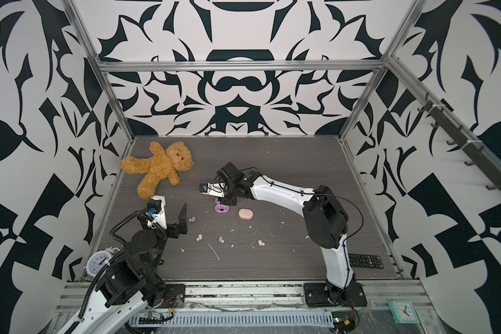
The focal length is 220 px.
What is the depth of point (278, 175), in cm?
108.0
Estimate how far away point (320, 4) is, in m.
0.79
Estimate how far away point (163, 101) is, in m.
1.12
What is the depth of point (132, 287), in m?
0.51
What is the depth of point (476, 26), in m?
0.61
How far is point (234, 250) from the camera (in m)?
0.86
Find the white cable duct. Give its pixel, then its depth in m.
(180, 317), 0.717 m
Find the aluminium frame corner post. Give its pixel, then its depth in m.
(358, 110), 1.128 m
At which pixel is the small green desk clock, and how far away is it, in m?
(402, 312), 0.710 m
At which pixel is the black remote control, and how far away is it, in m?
(360, 260), 0.821 m
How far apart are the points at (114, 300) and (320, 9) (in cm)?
107.6
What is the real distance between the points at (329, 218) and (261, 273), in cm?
39.7
